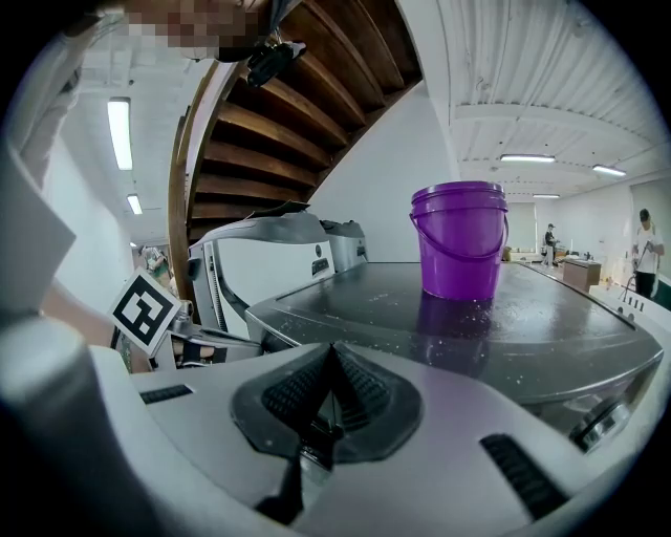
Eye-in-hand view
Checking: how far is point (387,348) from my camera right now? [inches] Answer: Maybe 5.5 in.
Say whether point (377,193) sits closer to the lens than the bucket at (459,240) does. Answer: No
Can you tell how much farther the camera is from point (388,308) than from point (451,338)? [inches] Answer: 3.3 in more distance.
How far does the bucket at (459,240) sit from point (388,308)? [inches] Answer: It's about 5.7 in.
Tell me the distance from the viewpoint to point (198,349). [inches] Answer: Depth: 5.5 in.
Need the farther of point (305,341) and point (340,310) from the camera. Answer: That would be point (340,310).
